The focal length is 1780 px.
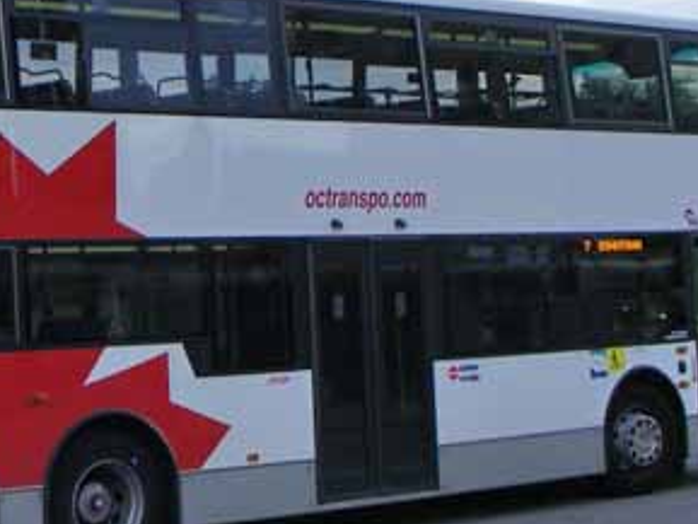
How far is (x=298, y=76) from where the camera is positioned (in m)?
12.9

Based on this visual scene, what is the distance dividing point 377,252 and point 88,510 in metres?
3.18

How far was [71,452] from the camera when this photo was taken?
11484mm

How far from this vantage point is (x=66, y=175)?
450 inches

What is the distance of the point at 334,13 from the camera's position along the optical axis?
13.1 m

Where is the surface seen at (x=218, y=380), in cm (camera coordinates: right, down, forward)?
(-90, 82, 1231)

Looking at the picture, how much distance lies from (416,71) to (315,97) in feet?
3.50

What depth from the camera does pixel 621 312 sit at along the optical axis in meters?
15.4

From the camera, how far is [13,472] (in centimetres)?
1104

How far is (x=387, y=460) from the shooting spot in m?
13.4

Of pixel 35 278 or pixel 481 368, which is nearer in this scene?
pixel 35 278

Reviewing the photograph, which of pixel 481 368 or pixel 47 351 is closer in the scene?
pixel 47 351

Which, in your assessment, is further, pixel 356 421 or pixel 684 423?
pixel 684 423

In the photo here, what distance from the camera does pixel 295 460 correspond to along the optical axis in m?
12.7

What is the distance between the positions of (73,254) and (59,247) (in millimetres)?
134

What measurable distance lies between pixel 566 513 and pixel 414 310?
85.7 inches

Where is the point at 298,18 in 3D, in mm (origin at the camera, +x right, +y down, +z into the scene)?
(-364, -1764, 12853)

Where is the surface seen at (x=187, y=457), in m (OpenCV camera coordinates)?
(-1.09, 1.33, 12.05)

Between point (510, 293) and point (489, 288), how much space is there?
0.26 m

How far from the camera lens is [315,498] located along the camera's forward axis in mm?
12878

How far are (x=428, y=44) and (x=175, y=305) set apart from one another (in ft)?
10.4
